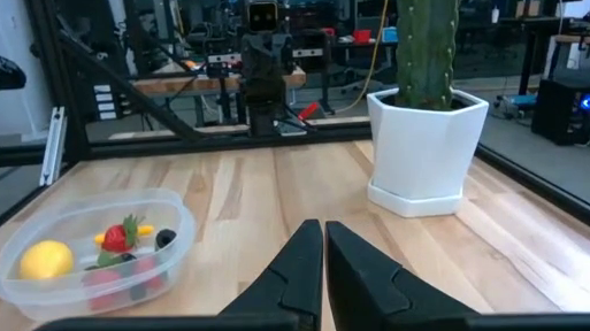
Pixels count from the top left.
Operator: Does pixel (197, 136) fall at a range of less than 23 in from the camera?
Robot: no
Operator: Pixel (244, 141) is further than pixel (289, 298) by how much? Answer in a sentence.
Robot: My estimate is 27.0 in.
Operator: How far does pixel (130, 12) lie from the point of view of this shot? Tell me briefly.
Robot: 91.5 in from the camera.
Operator: Figure out whether pixel (544, 10) or pixel (66, 260) is nearer the camera. Tell me briefly.
Robot: Pixel (66, 260), I think.
Operator: Along the viewing direction, how far away is pixel (15, 5)? Answer in a sentence.
Robot: It's roughly 127.8 in from the lens.
Operator: how far is pixel (244, 141) from pixel (130, 12) in real life
Tell me briefly.
Robot: Around 80.1 in, point to point.
